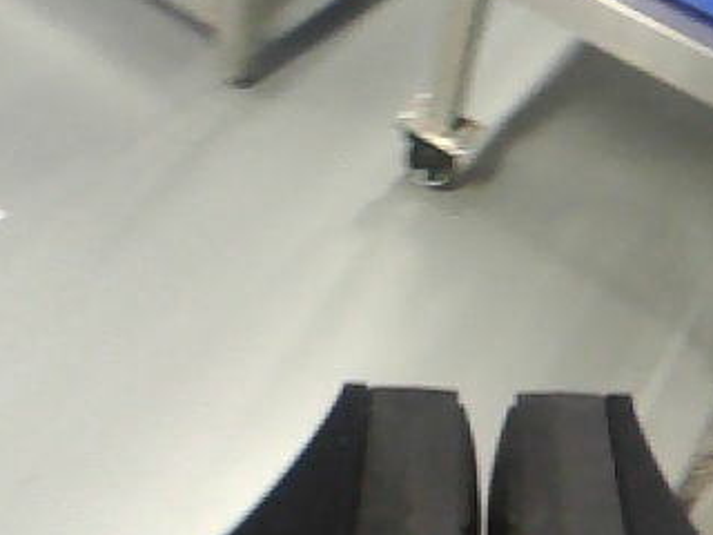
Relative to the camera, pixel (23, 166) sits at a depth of 1.34 metres.
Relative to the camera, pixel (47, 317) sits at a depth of 1.22 metres.
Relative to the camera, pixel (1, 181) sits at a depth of 1.31 metres.
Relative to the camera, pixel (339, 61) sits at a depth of 1.50 metres.
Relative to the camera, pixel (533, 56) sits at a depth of 1.57 metres.
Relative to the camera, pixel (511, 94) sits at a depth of 1.50 metres.
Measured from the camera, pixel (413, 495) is 0.11 metres away.
